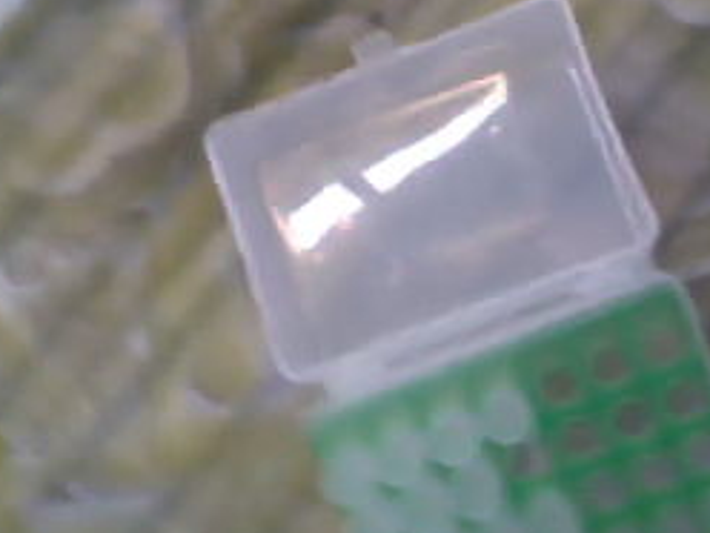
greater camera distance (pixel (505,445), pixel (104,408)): pixel (104,408)
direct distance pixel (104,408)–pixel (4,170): 0.10 meters
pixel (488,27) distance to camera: 0.41 meters
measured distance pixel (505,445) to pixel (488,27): 0.13 meters
